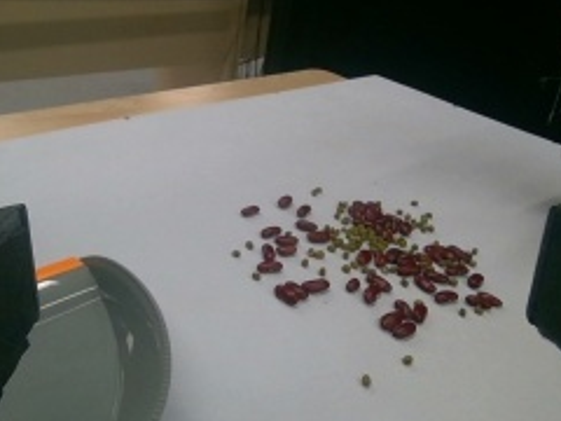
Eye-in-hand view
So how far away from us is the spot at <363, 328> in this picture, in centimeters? Depth: 28 cm.
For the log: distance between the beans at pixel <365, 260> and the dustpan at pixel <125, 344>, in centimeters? That's roughly 16 cm.
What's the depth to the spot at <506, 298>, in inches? 13 in, roughly.
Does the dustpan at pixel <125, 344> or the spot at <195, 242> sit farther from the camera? The spot at <195, 242> lies farther out.
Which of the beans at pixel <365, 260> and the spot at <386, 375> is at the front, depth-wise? The nearer one is the spot at <386, 375>.
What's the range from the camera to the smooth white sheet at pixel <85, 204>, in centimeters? 34 cm or so.
